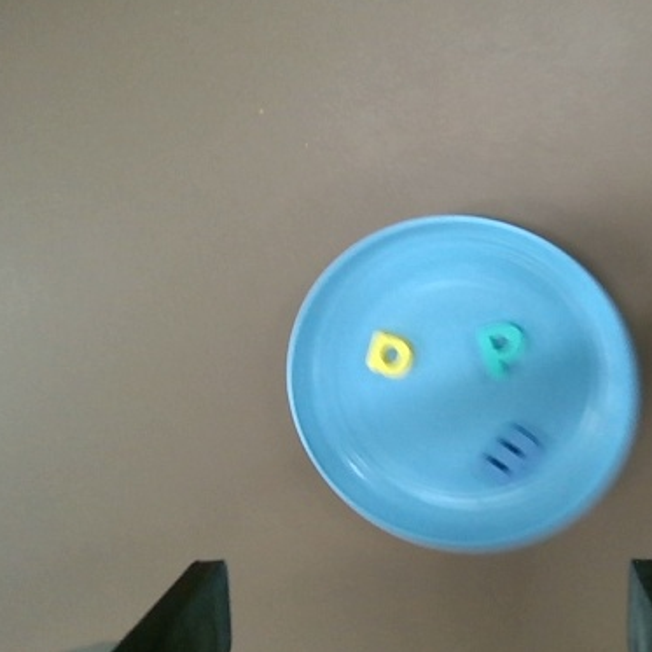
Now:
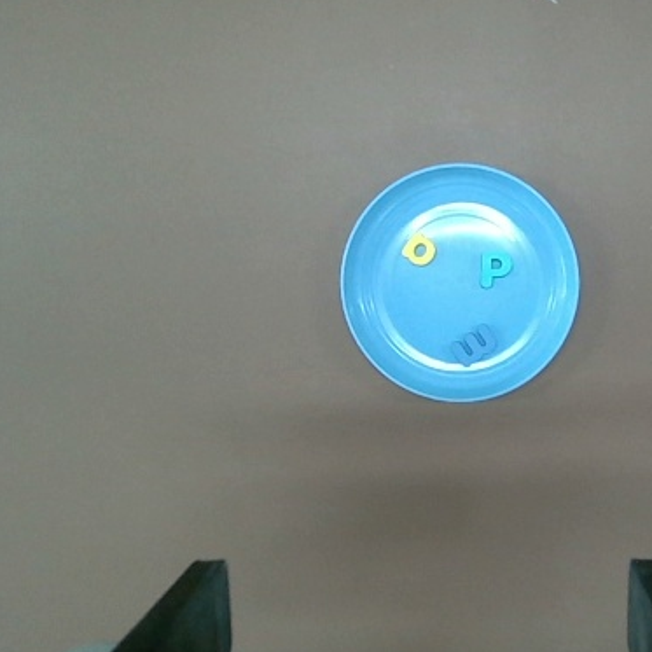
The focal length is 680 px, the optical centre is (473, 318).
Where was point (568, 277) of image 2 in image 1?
[608, 331]
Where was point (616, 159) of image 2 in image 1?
[629, 128]
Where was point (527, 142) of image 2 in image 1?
[486, 150]
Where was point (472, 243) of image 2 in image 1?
[459, 321]
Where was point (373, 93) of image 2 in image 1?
[249, 159]
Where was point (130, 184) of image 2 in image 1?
[11, 381]
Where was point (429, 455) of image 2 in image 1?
[498, 605]
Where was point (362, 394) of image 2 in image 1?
[386, 553]
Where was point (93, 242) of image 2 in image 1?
[2, 462]
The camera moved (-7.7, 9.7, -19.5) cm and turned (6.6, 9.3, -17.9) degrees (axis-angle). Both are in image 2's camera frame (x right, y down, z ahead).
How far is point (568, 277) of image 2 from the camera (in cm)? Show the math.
Same point in image 1: (608, 331)
Lens distortion: small
Without the rotation = (608, 331) rotated by (-6.6, -9.3, 17.9) degrees = (476, 432)
Shift in y = 432 - 277 = 155 px
Pixels from centre = 432 - 318 = 114 px
Depth = (focal length * move down - pixels from centre * move ahead) / shift = (680 * 9.7 - 114 * (-19.5)) / 155 = (6596 - (-2223)) / 155 = 8819 / 155 = 56.9 cm
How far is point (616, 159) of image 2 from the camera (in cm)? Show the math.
Same point in image 1: (629, 128)
Lens distortion: small
Without the rotation = (629, 128) rotated by (-6.6, -9.3, 17.9) degrees = (552, 250)
Shift in y = 250 - 159 = 91 px
Pixels from centre = 250 - 318 = -68 px
Depth = (focal length * move down - pixels from centre * move ahead) / shift = (680 * 9.7 - (-68) * (-19.5)) / 91 = (6596 - 1326) / 91 = 5270 / 91 = 57.9 cm
